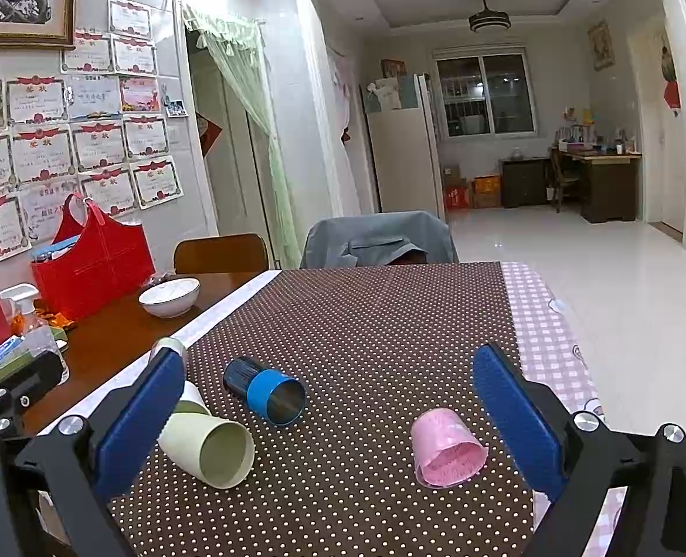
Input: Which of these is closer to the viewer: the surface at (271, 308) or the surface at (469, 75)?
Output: the surface at (271, 308)
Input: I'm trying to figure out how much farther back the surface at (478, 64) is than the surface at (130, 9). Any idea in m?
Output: 3.03 m
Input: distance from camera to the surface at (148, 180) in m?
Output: 1.39 m
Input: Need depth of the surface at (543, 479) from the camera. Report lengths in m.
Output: 0.07 m
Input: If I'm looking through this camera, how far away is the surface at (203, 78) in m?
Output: 2.26 m
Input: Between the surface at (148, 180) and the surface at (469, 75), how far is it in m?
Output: 4.56 m
